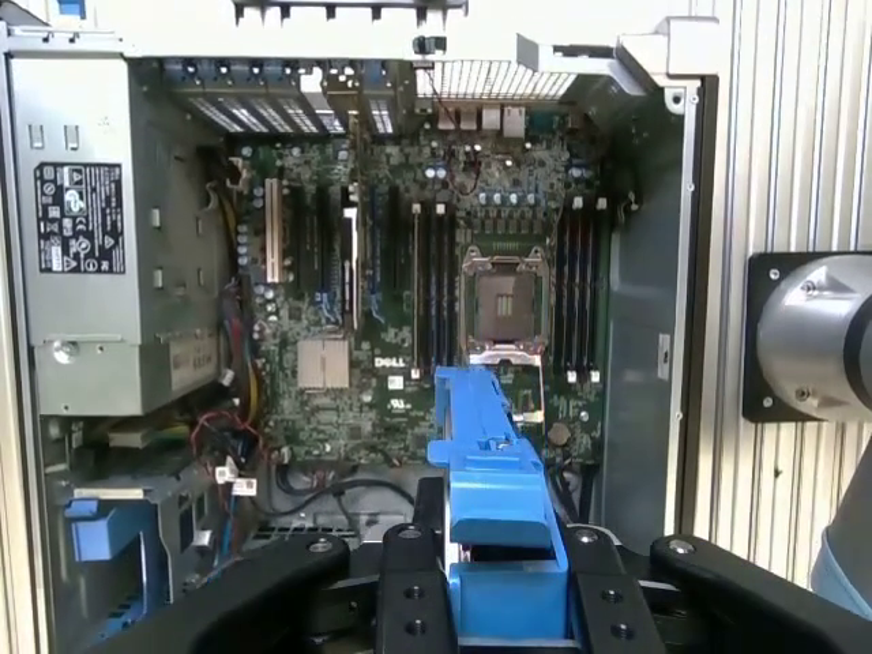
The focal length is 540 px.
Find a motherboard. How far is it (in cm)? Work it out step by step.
Location: (398, 258)
Opposite edges: (248, 296), (603, 286)
Span in pixels = sqrt((603 - 248)**2 + (296 - 286)**2) = 355 px
Actual span ~ 31.1 cm
Depth = focal length * actual span / span in pixels = 540 * 31.1 / 355 = 47.3 cm
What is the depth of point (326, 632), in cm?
10.6
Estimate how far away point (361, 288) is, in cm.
41.2
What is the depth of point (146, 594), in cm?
39.2
